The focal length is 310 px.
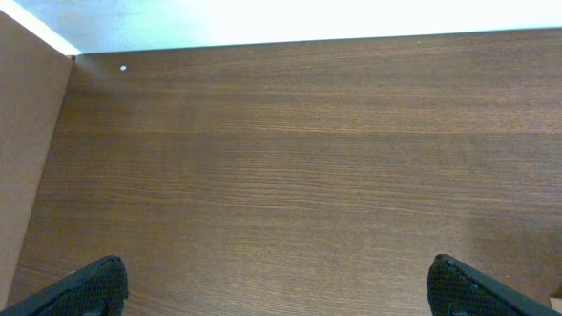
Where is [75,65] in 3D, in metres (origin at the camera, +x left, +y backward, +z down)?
(0.365, -0.546, -0.164)

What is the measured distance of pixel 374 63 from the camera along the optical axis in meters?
0.44

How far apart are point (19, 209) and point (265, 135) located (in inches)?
15.35

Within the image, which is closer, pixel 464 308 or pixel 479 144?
pixel 464 308

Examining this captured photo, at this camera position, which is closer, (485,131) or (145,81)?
(485,131)

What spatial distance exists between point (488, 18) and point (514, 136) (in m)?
0.17

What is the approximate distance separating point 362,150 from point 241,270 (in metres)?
0.22

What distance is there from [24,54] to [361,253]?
22.36 inches

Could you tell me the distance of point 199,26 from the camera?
1.530 ft

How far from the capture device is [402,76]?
43.0 centimetres

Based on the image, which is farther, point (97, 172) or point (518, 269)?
point (97, 172)

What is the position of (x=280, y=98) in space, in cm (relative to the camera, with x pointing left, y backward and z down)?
(0.2, -45.3, -8.6)

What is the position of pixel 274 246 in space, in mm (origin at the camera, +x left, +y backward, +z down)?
(9, -393, 113)

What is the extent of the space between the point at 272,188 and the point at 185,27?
27.9 cm

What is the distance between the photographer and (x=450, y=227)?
0.36m

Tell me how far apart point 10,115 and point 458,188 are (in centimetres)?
62.6

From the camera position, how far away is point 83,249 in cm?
43.9

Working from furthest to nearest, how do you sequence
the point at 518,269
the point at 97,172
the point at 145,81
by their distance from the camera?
the point at 145,81, the point at 97,172, the point at 518,269

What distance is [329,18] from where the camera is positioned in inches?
17.03

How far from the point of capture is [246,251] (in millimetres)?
397

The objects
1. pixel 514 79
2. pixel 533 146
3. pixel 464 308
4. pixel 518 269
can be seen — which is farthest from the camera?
pixel 514 79

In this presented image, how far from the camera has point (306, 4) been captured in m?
0.41

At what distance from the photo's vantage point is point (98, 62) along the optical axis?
53.8cm
